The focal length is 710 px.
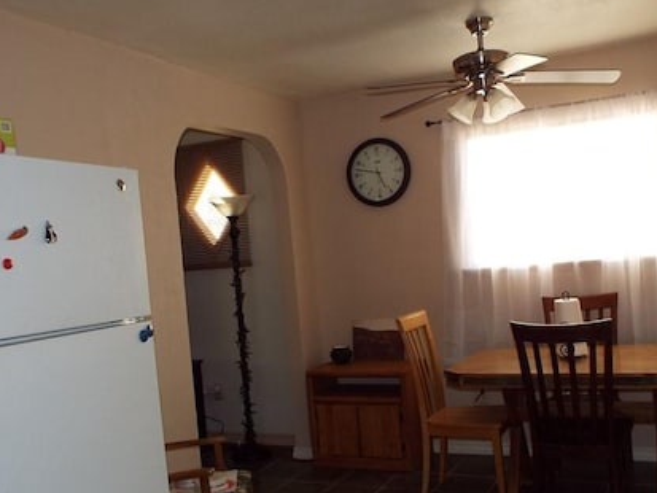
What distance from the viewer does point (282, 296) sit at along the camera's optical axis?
192 inches

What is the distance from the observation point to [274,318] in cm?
499

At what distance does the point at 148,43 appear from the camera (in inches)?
132

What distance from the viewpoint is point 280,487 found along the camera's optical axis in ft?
13.6

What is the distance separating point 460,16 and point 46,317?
7.68ft

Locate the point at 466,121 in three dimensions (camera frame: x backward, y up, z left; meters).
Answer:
(-3.22, 0.56, -0.62)

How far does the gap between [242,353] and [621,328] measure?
96.0 inches

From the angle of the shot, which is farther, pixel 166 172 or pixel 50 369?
pixel 166 172

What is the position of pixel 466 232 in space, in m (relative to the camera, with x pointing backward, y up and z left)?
(-4.41, 0.08, -0.86)

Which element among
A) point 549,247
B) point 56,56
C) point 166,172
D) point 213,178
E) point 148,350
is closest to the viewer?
point 148,350

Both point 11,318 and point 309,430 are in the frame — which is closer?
point 11,318

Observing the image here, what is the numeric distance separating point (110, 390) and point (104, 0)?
1.58 m

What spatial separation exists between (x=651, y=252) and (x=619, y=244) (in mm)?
173

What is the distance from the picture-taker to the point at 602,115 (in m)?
4.09

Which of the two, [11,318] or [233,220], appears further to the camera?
[233,220]

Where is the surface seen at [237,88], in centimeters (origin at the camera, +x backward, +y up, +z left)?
(-428, 94, 54)

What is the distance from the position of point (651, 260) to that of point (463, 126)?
135 centimetres

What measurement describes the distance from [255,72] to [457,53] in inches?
44.3

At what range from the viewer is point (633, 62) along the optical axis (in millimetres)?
4079

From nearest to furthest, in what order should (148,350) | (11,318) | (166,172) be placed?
(11,318), (148,350), (166,172)

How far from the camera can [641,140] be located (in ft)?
13.1

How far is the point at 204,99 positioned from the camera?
396cm

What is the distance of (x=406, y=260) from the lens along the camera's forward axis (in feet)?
15.4
